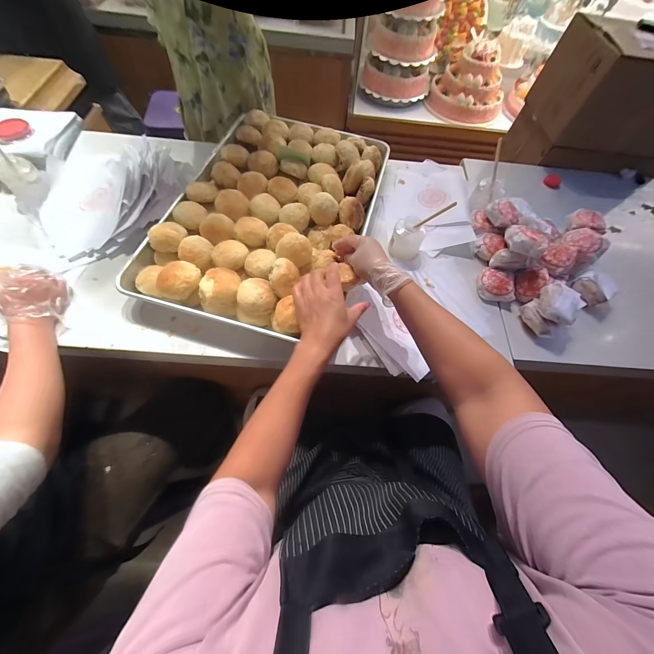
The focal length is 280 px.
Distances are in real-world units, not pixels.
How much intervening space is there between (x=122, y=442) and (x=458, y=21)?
2131 mm

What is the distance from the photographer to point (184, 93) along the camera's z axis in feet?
2.38

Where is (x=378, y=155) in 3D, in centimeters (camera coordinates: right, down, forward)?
(12.4, -41.2, 66.6)

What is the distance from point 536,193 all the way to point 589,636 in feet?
2.95

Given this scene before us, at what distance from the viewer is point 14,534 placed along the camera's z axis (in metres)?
0.41

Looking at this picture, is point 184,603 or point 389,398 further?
point 389,398

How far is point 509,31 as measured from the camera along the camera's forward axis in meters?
1.28

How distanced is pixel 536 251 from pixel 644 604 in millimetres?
505

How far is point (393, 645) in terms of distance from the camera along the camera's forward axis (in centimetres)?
19.5

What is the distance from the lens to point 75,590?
44.3 centimetres

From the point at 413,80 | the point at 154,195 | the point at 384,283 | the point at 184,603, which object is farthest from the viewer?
the point at 413,80

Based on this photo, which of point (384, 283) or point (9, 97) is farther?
point (9, 97)

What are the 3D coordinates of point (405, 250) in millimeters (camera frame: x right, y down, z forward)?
(165, -162, 584)

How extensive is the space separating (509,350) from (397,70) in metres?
1.46

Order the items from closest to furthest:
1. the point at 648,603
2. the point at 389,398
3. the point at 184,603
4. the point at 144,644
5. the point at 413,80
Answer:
the point at 648,603 → the point at 144,644 → the point at 184,603 → the point at 389,398 → the point at 413,80

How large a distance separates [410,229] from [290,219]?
9.43 inches

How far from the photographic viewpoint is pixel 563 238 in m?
0.60

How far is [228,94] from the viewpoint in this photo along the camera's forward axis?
660mm

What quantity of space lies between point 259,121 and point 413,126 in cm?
114.8

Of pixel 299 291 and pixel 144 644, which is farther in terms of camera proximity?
pixel 299 291

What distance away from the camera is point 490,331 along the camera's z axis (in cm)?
54.2

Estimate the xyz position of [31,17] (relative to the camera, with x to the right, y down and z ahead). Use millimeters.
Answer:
(-956, -1003, 895)

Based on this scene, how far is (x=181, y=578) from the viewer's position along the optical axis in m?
0.21
